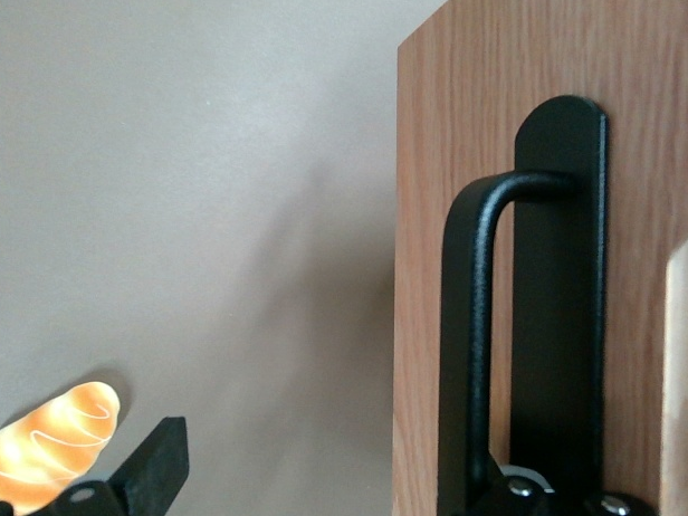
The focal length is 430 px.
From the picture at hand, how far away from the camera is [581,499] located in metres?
0.107

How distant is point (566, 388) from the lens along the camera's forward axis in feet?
0.373

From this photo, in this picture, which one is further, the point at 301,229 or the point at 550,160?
the point at 301,229

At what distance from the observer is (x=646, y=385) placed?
0.099m

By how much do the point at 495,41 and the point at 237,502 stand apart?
0.360m

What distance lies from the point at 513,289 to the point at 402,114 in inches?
3.97

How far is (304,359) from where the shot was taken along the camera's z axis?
14.13 inches

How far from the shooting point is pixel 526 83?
131 mm

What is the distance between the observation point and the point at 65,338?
0.298m

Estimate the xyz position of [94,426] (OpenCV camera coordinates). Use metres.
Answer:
(-0.169, 0.114, 0.289)

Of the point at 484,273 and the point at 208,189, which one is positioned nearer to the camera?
the point at 484,273

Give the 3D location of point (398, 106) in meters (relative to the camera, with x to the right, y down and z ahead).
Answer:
(0.025, -0.069, 0.198)

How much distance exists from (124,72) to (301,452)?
0.323 meters

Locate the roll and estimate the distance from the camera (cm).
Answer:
[50, 441], 27.8 cm

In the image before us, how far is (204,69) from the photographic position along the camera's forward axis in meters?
0.325

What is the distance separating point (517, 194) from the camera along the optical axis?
0.355 feet

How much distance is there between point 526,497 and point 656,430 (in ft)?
0.108

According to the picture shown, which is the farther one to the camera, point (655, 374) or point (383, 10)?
point (383, 10)
